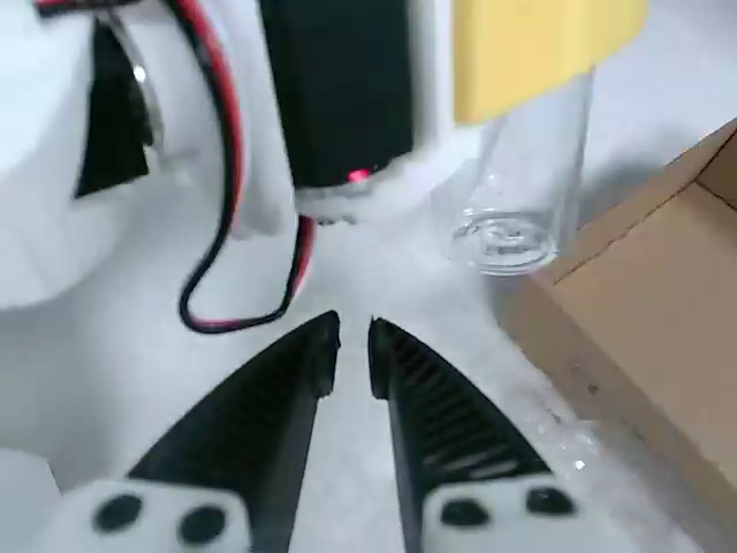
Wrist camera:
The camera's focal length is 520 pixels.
What's the distance to the spot at (207, 421) from the camera position, in metres? Format: JSON
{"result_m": 0.095}
What's the spatial distance between the spot at (207, 421) and the spot at (189, 378), in metres? Format: JSON
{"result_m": 0.162}
Based on this photo, what's the distance between the spot at (418, 490) and the spot at (671, 43), in metres? Format: JSON
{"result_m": 0.391}
How far away does the spot at (189, 378) sit from the point where this was shot, in metres? Format: JSON
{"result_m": 0.245}
What distance separates the spot at (671, 43) from the camera, in metres? Format: JSON
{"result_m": 0.359}
Depth to the spot at (420, 378), please. Use metres. Format: JSON
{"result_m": 0.112}
What's the distance to the spot at (418, 490) from the camera position, in metres? Format: JSON
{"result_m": 0.083}
